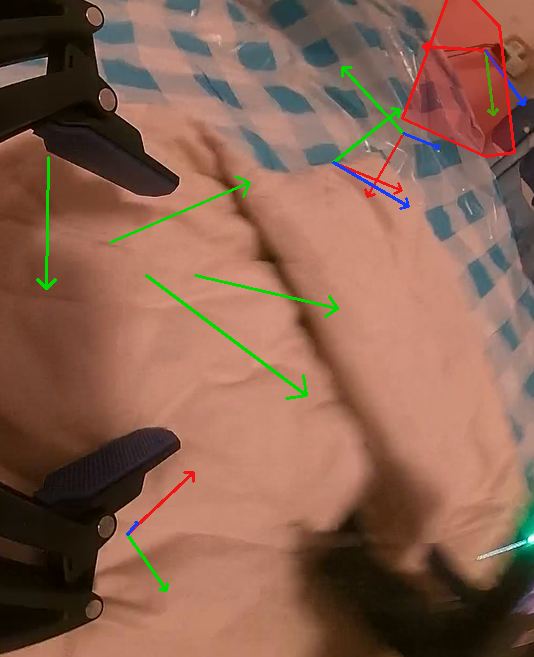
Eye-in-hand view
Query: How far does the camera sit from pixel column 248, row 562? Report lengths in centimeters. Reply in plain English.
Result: The z-distance from the camera to pixel column 248, row 562 is 10.4 cm.
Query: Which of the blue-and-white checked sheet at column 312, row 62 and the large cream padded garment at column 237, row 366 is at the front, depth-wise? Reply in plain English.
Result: From the camera's viewpoint, the closer of the blue-and-white checked sheet at column 312, row 62 and the large cream padded garment at column 237, row 366 is the large cream padded garment.
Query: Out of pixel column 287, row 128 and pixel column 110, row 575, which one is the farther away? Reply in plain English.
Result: When pixel column 287, row 128 and pixel column 110, row 575 are compared by camera distance, the farther is pixel column 287, row 128.
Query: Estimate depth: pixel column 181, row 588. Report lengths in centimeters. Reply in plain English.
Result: The photo places pixel column 181, row 588 at a depth of 8.4 cm.
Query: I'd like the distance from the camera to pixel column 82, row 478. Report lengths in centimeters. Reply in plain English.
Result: Looking through the camera, pixel column 82, row 478 is about 7.2 cm away.
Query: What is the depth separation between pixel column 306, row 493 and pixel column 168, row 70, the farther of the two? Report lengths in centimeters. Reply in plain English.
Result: The distance from the camera to pixel column 168, row 70 minus the distance to pixel column 306, row 493 comes out to 10.2 cm.
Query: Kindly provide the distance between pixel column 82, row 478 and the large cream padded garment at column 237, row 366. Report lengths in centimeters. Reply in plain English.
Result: The segment joining pixel column 82, row 478 and the large cream padded garment at column 237, row 366 has a length of 8.4 cm.
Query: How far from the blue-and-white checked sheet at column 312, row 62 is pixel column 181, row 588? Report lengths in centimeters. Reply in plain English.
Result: The distance from pixel column 181, row 588 to the blue-and-white checked sheet at column 312, row 62 is 59.9 cm.
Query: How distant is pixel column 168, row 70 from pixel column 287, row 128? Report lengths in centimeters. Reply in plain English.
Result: The direct distance between pixel column 287, row 128 and pixel column 168, row 70 works out to 14.4 cm.
